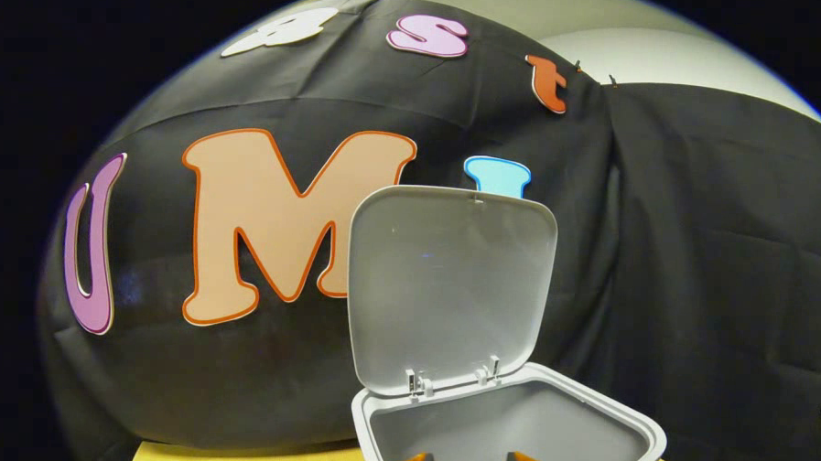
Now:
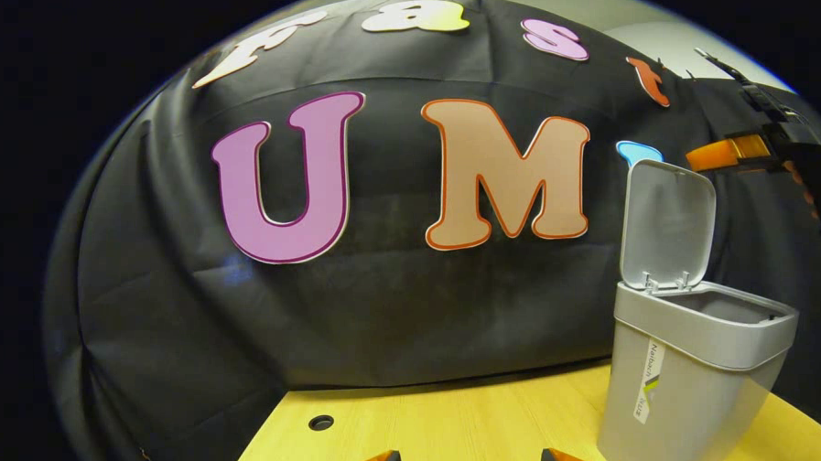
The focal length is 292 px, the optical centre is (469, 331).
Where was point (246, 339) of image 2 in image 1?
[94, 398]
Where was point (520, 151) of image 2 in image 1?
[299, 187]
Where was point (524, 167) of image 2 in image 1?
[303, 208]
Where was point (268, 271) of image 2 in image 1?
[90, 337]
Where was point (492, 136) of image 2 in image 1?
[262, 173]
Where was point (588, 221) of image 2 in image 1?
hidden
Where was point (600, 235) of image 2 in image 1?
hidden
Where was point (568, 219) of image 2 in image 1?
hidden
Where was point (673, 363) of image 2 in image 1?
out of view
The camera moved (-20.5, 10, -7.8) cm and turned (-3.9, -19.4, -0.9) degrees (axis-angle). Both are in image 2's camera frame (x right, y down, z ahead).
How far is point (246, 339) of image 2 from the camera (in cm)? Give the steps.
In image 1: (94, 398)
Lens distortion: too large to triangulate
Depth by eye ≈ 44.8 cm
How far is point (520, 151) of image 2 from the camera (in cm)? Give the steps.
In image 1: (299, 187)
Lens distortion: too large to triangulate
Depth by eye ≈ 41.3 cm
